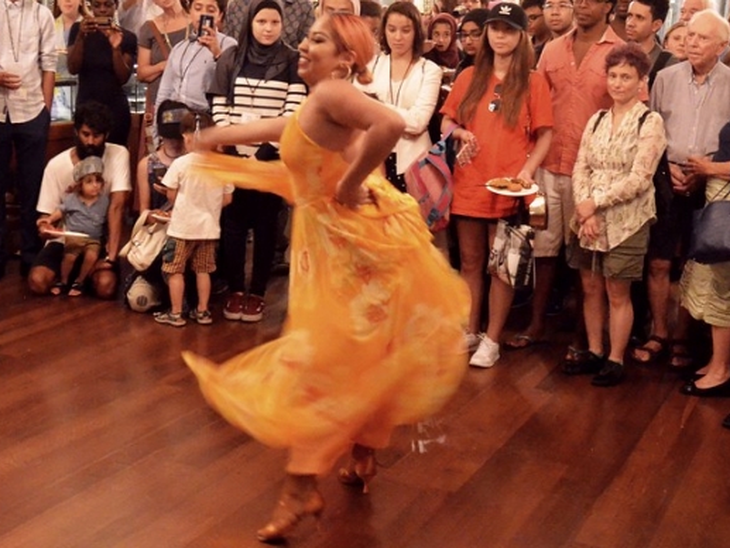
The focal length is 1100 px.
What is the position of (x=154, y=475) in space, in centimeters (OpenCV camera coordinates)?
(-71, 68, 376)

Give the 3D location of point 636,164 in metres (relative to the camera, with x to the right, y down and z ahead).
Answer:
(1.15, -0.46, 4.61)

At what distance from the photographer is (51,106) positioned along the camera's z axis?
21.7ft

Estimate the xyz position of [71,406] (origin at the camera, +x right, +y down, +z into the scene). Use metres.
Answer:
(-1.15, 0.52, 4.37)

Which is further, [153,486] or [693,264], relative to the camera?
[693,264]

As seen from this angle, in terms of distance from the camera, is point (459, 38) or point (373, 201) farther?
point (459, 38)

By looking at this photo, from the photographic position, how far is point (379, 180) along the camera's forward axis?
3450mm

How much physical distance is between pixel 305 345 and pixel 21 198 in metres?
3.54

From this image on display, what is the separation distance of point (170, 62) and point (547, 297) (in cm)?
245

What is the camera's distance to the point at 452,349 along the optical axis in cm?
345

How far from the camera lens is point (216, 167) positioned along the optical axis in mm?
3634

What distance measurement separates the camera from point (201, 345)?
5231 millimetres

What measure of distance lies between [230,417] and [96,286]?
8.75ft

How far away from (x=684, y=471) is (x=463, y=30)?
109 inches

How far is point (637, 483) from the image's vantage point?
3816mm

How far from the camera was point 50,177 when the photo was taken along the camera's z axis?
6.05 m

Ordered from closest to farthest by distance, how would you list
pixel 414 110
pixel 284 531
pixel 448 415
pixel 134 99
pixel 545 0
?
pixel 284 531 → pixel 448 415 → pixel 414 110 → pixel 545 0 → pixel 134 99

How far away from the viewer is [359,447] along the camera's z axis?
3627 mm

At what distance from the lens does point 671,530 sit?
3.48 m

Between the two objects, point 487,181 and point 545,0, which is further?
point 545,0

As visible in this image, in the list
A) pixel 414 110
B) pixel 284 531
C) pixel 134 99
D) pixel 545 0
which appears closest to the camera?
pixel 284 531

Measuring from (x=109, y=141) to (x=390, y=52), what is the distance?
1.98 metres

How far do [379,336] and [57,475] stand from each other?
4.08ft
